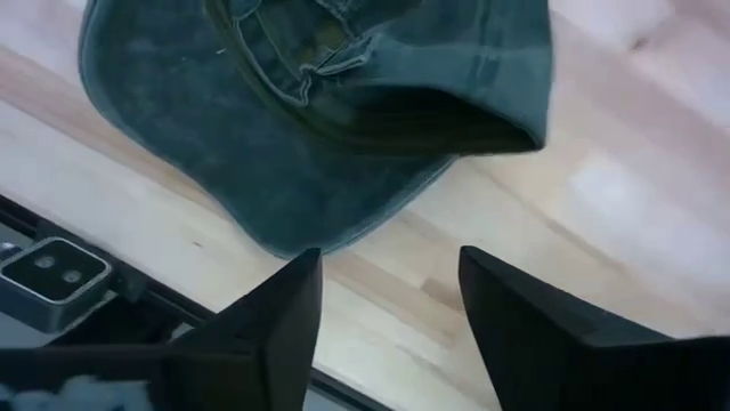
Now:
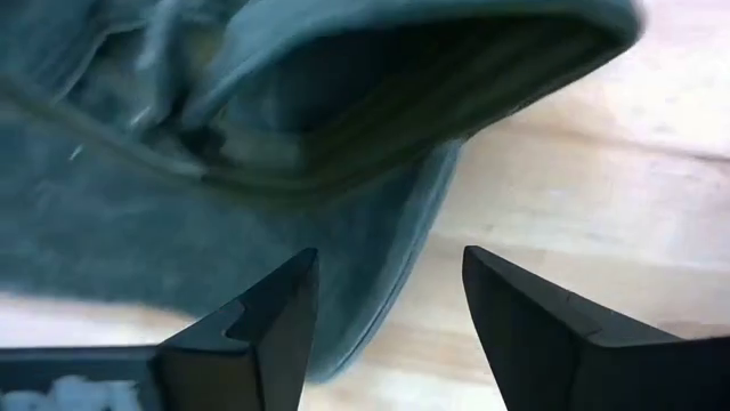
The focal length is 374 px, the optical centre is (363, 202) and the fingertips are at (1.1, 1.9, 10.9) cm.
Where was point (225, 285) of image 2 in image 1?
[253, 180]
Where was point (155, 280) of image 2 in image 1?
[201, 154]
